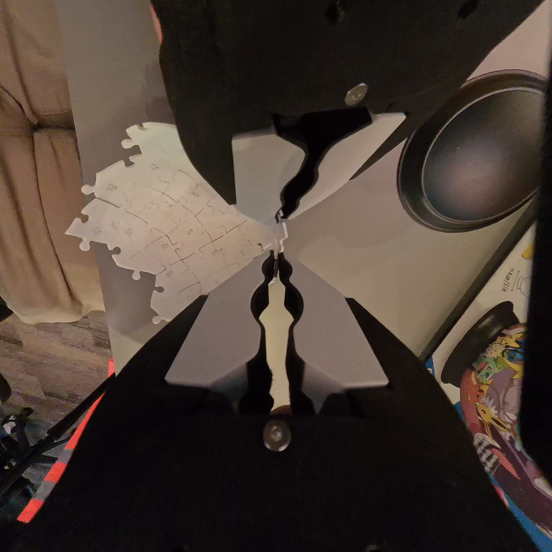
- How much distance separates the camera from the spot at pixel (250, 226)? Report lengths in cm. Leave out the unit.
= 18.1
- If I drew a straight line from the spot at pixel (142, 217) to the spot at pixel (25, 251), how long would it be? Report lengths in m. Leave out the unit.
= 0.206
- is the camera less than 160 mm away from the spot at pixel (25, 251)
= No.
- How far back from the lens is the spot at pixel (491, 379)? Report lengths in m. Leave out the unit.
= 0.161
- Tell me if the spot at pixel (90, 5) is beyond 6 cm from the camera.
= Yes.
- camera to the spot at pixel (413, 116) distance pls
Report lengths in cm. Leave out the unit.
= 8.3
